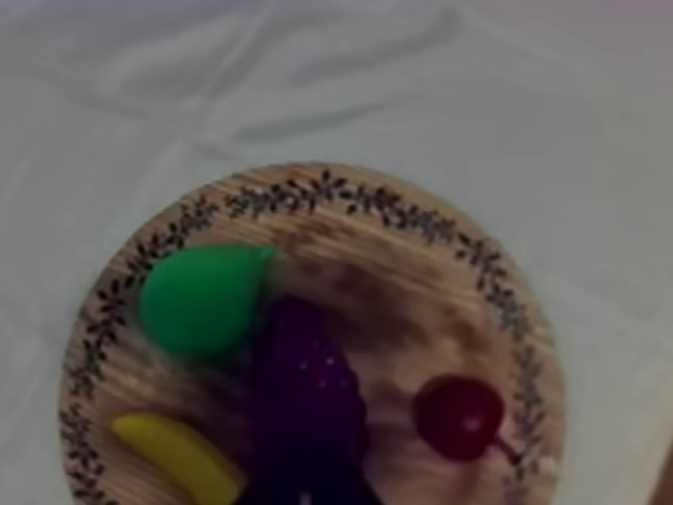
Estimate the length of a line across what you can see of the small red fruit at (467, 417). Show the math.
Real size: about 4.5 cm
Edges: (465, 461), (469, 379)
Size in the image = sqrt((469 - 465)^2 + (461 - 379)^2) = 82 px
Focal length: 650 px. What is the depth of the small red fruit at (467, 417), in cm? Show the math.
Depth = focal length * real size / size in the image = 650 * 4.5 / 82 = 35.7 cm
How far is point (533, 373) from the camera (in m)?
0.37
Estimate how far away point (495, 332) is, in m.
0.38
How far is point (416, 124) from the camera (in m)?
0.42
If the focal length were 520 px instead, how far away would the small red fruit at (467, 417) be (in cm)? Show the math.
Depth = focal length * real size / size in the image = 520 * 4.5 / 82 = 28.5 cm
